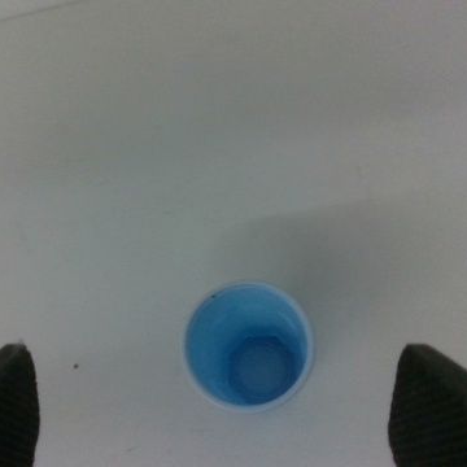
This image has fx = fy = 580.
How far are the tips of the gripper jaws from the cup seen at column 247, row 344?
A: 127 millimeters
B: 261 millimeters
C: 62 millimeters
B: 261 millimeters
